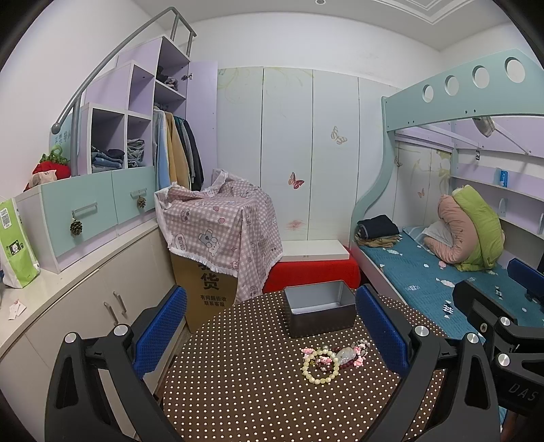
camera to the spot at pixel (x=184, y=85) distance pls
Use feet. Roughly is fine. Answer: 4
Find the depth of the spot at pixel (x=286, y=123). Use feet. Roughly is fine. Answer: 5
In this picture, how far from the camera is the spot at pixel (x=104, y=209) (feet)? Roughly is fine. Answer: 2
